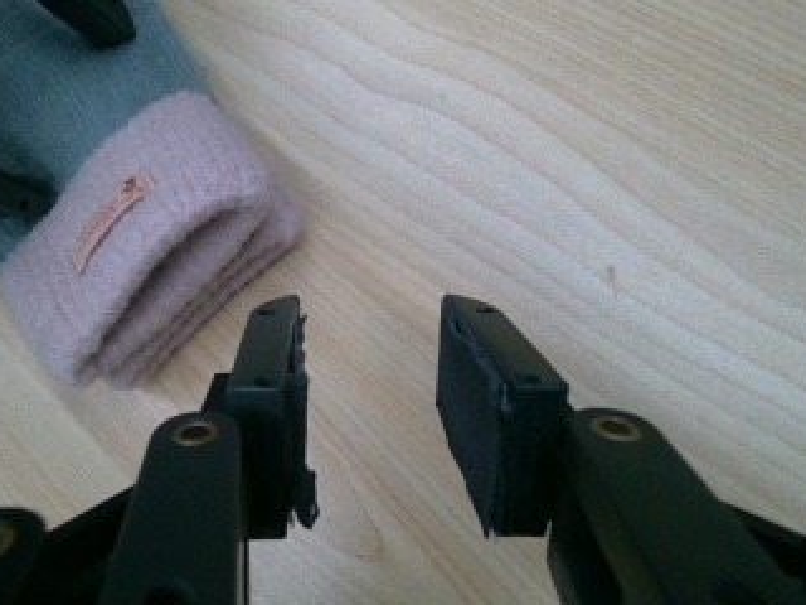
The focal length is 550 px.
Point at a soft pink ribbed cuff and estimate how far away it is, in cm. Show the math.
Position in the image: (89, 313)
Opposite edges: (25, 334), (243, 143)
Size in pixels = √((243 - 25)² + (334 - 143)²) = 290 px
Physical size ≈ 8.1 cm
Depth = focal length × physical size / size in pixels = 550 × 8.1 / 290 = 15.4 cm
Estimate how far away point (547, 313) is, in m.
0.156
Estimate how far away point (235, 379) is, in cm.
7.5
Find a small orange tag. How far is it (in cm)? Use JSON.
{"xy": [137, 187], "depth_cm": 14.8}
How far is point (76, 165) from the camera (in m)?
0.181
